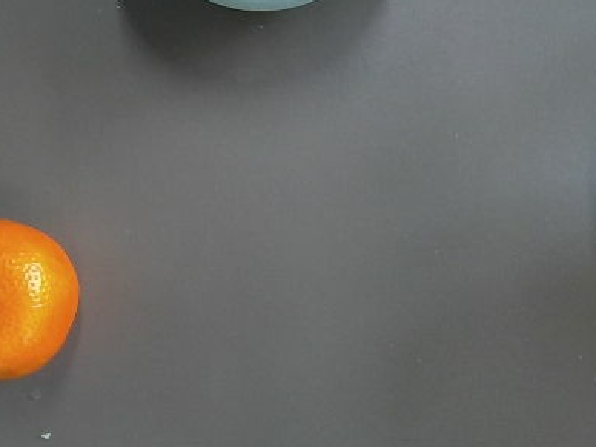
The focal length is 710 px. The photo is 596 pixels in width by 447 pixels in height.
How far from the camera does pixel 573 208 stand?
1.156 ft

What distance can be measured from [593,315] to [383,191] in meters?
0.115

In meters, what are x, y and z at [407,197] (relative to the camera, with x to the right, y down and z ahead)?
(0.053, -0.013, 0.351)

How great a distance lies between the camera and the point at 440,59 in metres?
0.359

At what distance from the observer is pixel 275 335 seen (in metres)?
0.342

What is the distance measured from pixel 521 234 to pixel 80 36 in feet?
0.790

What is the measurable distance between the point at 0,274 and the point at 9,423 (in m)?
0.090

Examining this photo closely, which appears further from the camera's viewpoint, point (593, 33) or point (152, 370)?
point (593, 33)

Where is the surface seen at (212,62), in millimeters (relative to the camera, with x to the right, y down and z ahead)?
(-43, -82, 356)

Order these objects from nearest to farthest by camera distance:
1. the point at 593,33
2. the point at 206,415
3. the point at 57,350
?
1. the point at 57,350
2. the point at 206,415
3. the point at 593,33

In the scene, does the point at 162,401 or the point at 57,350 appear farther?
the point at 162,401

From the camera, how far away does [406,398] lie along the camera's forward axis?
1.118 ft

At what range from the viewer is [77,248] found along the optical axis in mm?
344

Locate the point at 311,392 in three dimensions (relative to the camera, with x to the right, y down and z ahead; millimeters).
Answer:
(6, 80, 340)

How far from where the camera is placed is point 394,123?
355mm

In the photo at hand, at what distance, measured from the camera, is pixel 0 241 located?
0.294 meters

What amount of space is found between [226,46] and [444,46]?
0.358 ft

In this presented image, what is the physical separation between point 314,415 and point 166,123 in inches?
6.28

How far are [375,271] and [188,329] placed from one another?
0.095 metres

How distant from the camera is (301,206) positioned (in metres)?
0.349

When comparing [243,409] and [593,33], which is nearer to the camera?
[243,409]

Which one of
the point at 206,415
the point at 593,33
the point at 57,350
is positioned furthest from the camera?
the point at 593,33

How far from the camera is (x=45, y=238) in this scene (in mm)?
314
